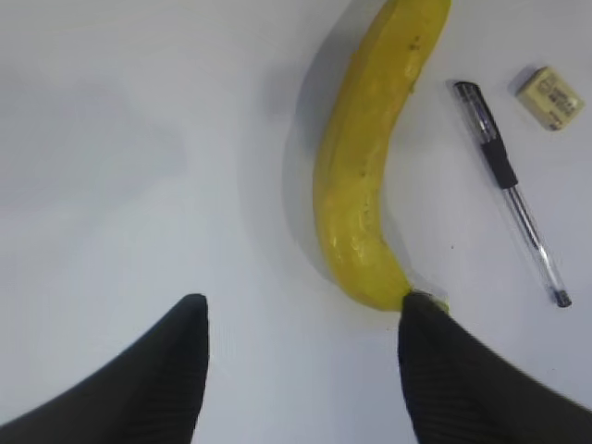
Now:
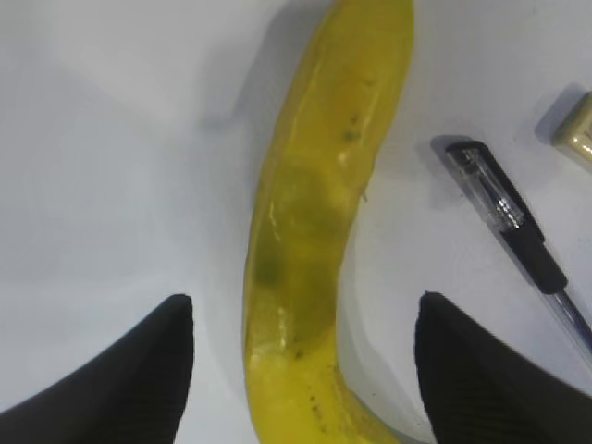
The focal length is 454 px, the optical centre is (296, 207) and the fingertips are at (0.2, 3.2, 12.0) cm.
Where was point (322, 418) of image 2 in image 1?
[369, 220]
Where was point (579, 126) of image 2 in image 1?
[533, 83]
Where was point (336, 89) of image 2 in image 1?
[408, 19]
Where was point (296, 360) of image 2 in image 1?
[361, 177]
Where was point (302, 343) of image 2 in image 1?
[366, 166]
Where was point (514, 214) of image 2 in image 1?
[490, 132]
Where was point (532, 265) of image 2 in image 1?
[496, 168]
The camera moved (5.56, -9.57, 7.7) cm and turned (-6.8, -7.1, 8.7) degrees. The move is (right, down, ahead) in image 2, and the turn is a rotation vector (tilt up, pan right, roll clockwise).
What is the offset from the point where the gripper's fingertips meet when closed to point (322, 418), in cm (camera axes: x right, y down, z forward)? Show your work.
Match in image 1: (369, 220)
Lens distortion: small
With the camera's turn undone = (369, 220) rotated by (6.8, 7.1, -8.7) degrees = (426, 150)
Disparity in y = 150 - 418 = -268 px
Pixels from centre = 150 - 207 = -57 px
Depth = (focal length * move down - pixels from centre * move ahead) / disparity = (454 * (-9.57) - (-57) * 7.7) / (-268) = (-4344.78 - (-438.9)) / (-268) = -3905.88 / (-268) = 14.6 cm
Right of the camera = (x - centre x) * depth / focal length = (322 - 296) * 14.6 / 454 = 0.8 cm
Down from the camera = (y - centre y) * depth / focal length = (418 - 207) * 14.6 / 454 = 6.8 cm
From the fingertips = (right, down, depth) - fingertips = (0.8, 6.8, 14.6) - (0.2, 3.2, 12.0) = (0.6, 3.6, 2.6) cm
Between the fingers? no
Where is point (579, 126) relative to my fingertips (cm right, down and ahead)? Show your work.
Match in image 1: (533, 83)
Lens distortion: small
With the camera's turn undone = (533, 83) rotated by (6.8, 7.1, -8.7) degrees = (594, -33)
Disparity in y = -33 - 126 = -159 px
Pixels from centre = -33 - 207 = -240 px
Depth = (focal length * move down - pixels from centre * move ahead) / disparity = (454 * (-9.57) - (-240) * 7.7) / (-159) = (-4344.78 - (-1848)) / (-159) = -2496.78 / (-159) = 15.7 cm
Right of the camera = (x - centre x) * depth / focal length = (579 - 296) * 15.7 / 454 = 9.8 cm
Down from the camera = (y - centre y) * depth / focal length = (126 - 207) * 15.7 / 454 = -2.8 cm
From the fingertips = (right, down, depth) - fingertips = (9.8, -2.8, 15.7) - (0.2, 3.2, 12.0) = (9.6, -6.0, 3.7) cm
Between the fingers? no
